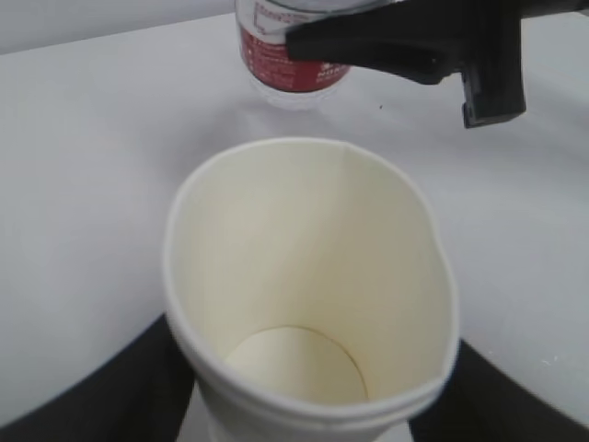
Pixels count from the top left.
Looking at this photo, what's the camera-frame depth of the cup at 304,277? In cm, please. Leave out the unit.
14.8
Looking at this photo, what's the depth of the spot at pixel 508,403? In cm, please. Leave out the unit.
7.6
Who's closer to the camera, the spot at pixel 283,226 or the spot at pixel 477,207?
spot at pixel 283,226
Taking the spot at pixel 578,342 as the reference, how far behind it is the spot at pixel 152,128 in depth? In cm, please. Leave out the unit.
9.5
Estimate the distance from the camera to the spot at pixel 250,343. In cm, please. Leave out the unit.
16.0
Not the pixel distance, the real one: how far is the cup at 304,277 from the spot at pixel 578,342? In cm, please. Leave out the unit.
15.2
